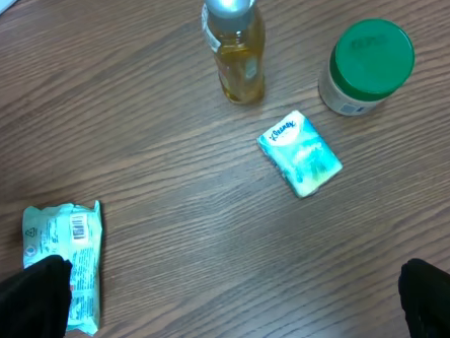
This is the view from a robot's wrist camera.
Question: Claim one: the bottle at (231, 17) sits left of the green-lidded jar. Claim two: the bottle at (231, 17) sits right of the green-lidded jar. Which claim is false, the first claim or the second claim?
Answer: the second claim

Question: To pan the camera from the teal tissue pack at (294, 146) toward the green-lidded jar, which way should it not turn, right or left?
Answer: left

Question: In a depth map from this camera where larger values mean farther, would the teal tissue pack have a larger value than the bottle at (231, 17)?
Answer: yes

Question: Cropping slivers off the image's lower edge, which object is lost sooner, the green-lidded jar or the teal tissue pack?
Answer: the teal tissue pack

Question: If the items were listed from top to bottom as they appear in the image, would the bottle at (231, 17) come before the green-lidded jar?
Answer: yes

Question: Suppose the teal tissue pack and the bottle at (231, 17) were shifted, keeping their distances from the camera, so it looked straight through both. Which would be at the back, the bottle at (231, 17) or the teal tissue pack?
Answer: the teal tissue pack

